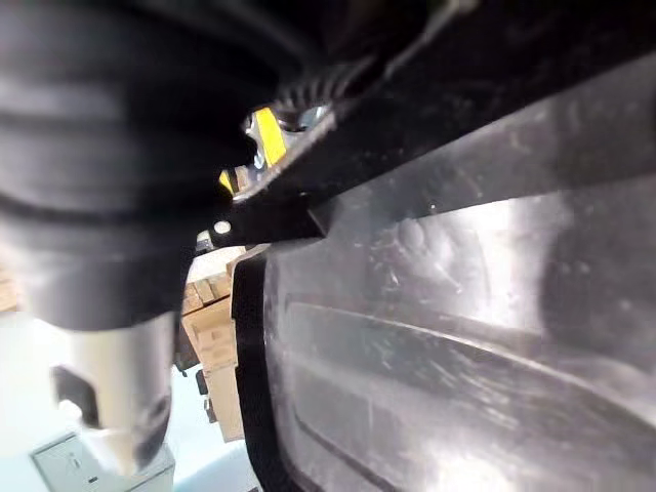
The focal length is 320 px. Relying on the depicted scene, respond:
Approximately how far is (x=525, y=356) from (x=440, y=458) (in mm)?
66

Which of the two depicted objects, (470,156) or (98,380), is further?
(470,156)

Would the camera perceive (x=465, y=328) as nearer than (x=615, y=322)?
No

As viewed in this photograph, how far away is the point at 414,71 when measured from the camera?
6.9cm

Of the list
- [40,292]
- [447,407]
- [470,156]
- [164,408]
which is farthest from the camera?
[447,407]

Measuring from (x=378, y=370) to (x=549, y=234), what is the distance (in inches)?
3.54

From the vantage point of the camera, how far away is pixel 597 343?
0.08m

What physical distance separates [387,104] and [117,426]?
97 mm

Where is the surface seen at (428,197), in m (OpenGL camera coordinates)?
(0.038, 0.022, -0.108)

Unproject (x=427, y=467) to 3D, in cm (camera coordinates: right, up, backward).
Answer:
(4.9, -8.7, -13.9)

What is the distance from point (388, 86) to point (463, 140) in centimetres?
3.6

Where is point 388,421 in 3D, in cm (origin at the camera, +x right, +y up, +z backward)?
(3.4, -7.1, -14.6)

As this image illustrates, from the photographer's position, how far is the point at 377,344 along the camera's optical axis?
0.14 m

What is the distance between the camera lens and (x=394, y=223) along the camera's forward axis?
12.2 cm

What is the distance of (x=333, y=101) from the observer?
74 millimetres

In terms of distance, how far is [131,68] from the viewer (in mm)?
42

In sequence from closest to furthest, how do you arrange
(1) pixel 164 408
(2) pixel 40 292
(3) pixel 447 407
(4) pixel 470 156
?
(2) pixel 40 292
(1) pixel 164 408
(4) pixel 470 156
(3) pixel 447 407

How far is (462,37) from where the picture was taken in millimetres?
60

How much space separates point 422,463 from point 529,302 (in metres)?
0.09

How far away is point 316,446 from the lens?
0.21 metres

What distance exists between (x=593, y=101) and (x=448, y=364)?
8.3 cm

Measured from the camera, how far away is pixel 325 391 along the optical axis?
0.611 feet
